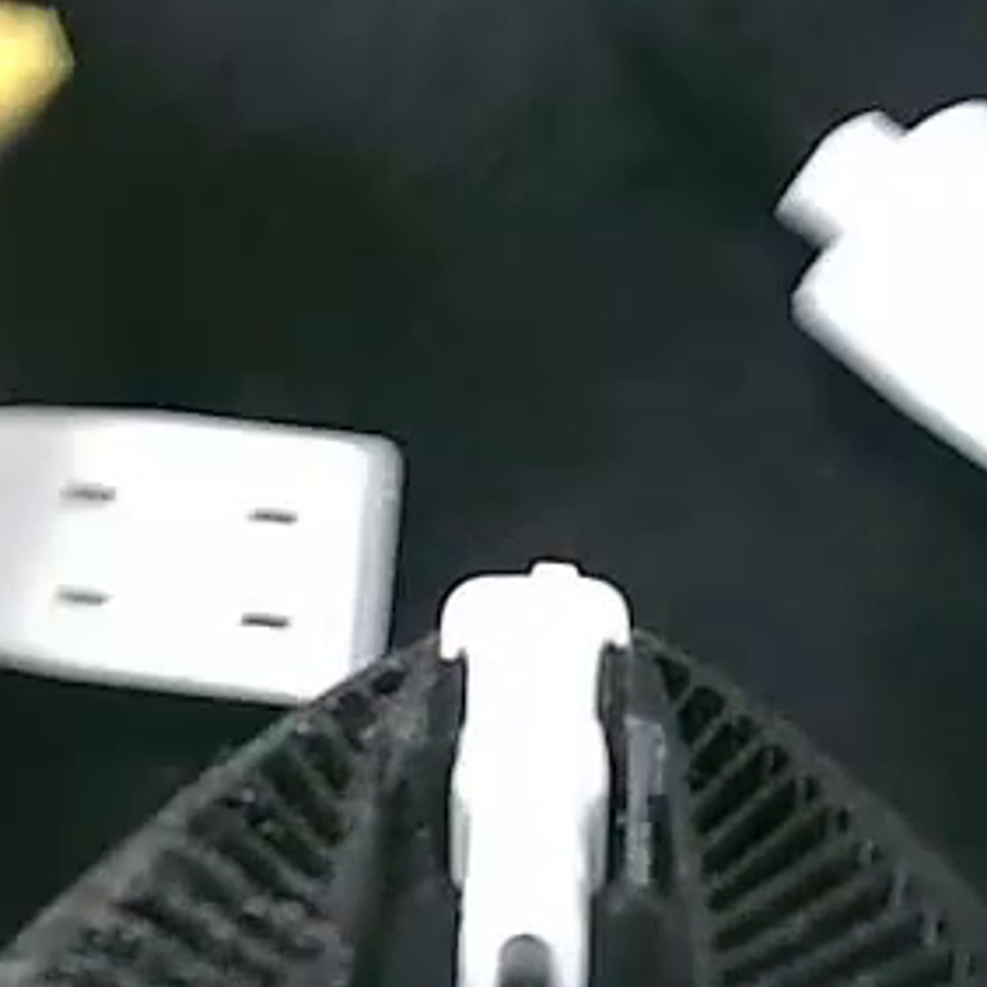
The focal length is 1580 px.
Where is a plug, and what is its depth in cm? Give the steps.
Location: (537, 824)
Endpoints: (450, 806), (608, 798)
Span in the image = √((608 - 450)² + (806 - 798)²) = 158 px
Actual span ≈ 1.2 cm
Depth = focal length · actual span / span in the image = 1580 · 1.2 / 158 = 12.0 cm
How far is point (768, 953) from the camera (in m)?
0.09
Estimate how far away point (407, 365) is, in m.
0.19
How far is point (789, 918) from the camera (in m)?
0.10
